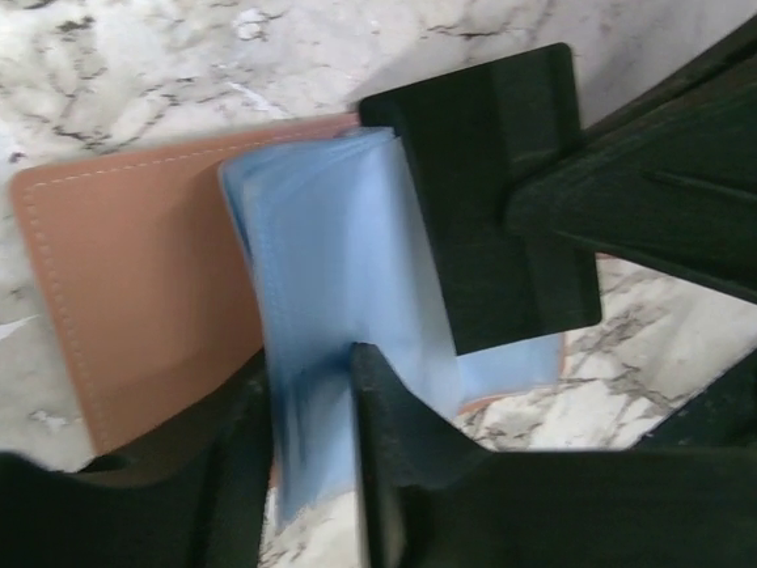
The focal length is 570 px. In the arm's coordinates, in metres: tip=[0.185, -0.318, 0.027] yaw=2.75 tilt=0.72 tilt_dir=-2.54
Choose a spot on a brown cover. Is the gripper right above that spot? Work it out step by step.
Brown cover: pixel (123, 221)
Spot straight below the gripper: (315, 355)
Offset right in the image ≈ -0.042 m
Offset up in the image ≈ 0.037 m
Image right, in the arm's axes = (cos(yaw), sin(yaw)) = (cos(2.75), sin(2.75)) = (-0.924, 0.382)
Image up, in the arm's axes = (-sin(yaw), cos(yaw)) = (-0.382, -0.924)
Move = offset right × image right + offset up × image up = -0.042 × (-0.924, 0.382) + 0.037 × (-0.382, -0.924) = (0.025, -0.050) m
Target = tip + move = (0.185, -0.318) + (0.025, -0.050) = (0.210, -0.368) m
Length of the move = √(0.025² + (-0.050)²) = 0.056 m
Lined up (within 0.02 m)? 0.056 ≥ 0.02, so no
